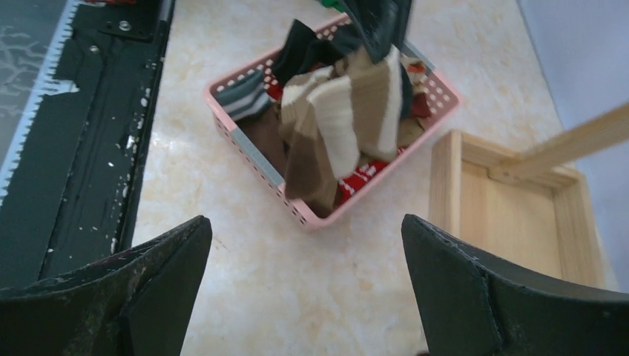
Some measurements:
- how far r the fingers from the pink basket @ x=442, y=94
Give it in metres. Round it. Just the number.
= 0.39
